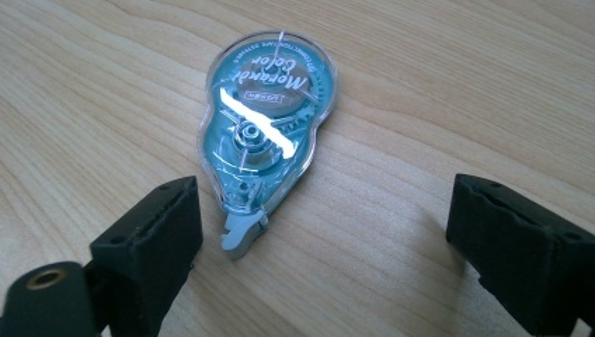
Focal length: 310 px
Q: What's the depth to the spot at pixel [569, 212] in inches? Roughly is fine.
A: Measured from the camera, the spot at pixel [569, 212] is 4 in away.
Q: how far the spot at pixel [308, 266] from the spot at pixel [569, 212]
Use inches. Roughly is fine.
A: The distance separating the spot at pixel [308, 266] and the spot at pixel [569, 212] is roughly 4 in.
Q: From the camera's point of view, is the spot at pixel [473, 222] or the spot at pixel [308, 266] farther away?
A: Ranking the spot at pixel [308, 266] and the spot at pixel [473, 222] by depth, the farther comes out as the spot at pixel [308, 266].
Q: From this vantage point, how far off is the spot at pixel [331, 311] in inches? Roughly is fine.
A: The spot at pixel [331, 311] is at a depth of 4 in.
